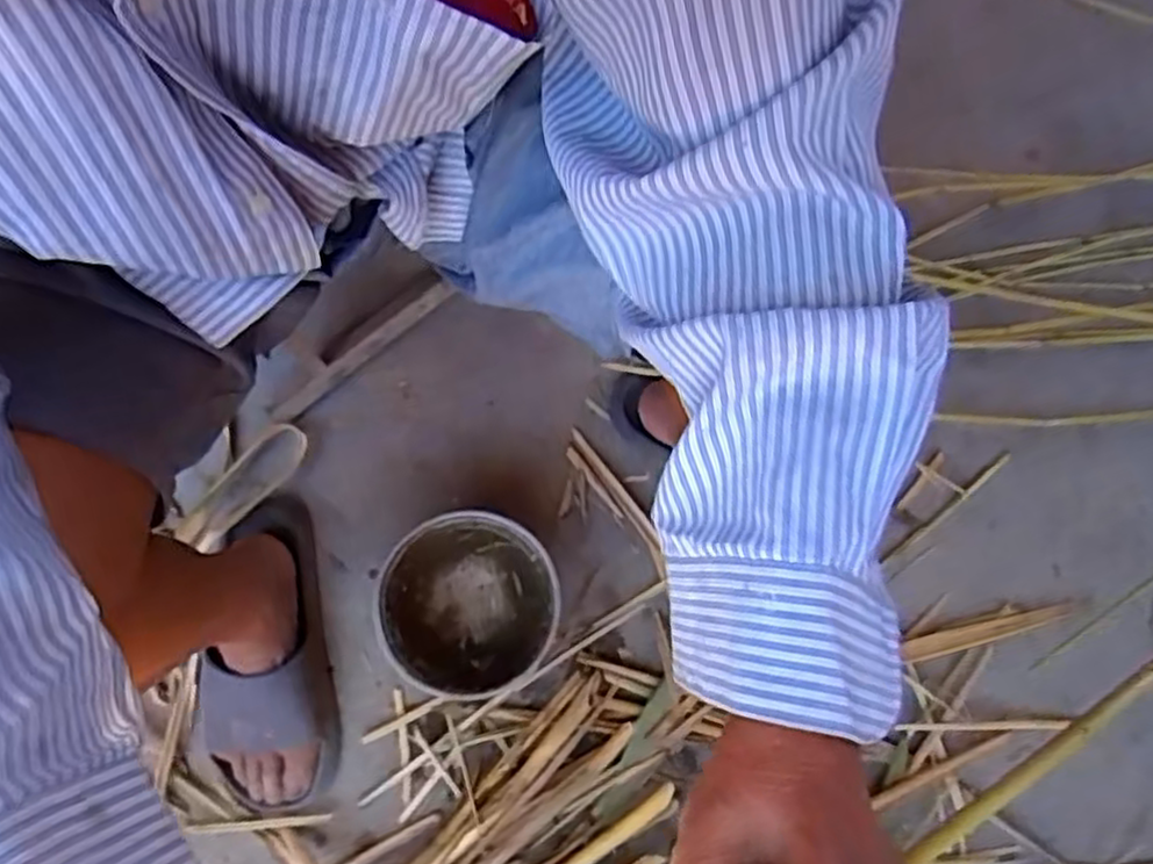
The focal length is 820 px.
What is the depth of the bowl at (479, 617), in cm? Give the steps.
Edge pixels: (467, 510), (467, 701)
True size ≈ 17.7 cm
Apparent size = 701 - 510 = 191 px
Distance = focal length * true size / apparent size = 820 * 17.7 / 191 = 76.0 cm
